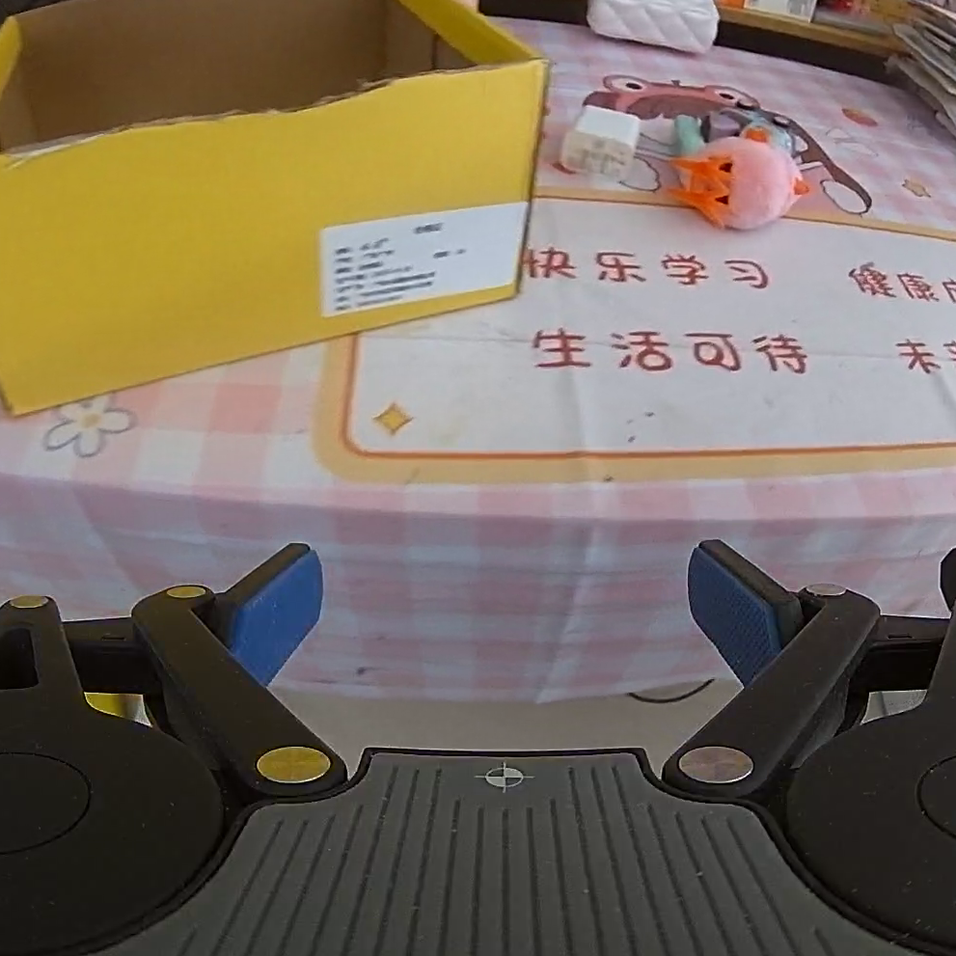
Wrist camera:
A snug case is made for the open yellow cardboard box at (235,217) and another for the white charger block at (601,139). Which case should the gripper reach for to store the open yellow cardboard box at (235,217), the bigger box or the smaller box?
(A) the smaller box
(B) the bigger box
(B)
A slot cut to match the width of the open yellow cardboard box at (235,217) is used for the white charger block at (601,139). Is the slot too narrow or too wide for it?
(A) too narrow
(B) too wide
(B)
